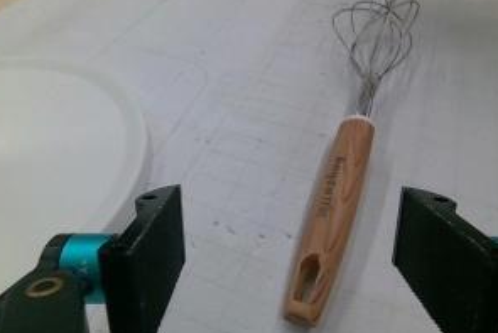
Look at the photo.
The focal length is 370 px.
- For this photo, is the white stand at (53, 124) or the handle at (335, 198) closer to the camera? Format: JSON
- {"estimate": "handle"}
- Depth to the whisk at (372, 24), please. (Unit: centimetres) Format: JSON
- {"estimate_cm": 33.7}
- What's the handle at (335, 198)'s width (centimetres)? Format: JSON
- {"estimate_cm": 2.1}
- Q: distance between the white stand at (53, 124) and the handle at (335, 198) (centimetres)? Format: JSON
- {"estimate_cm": 17.9}
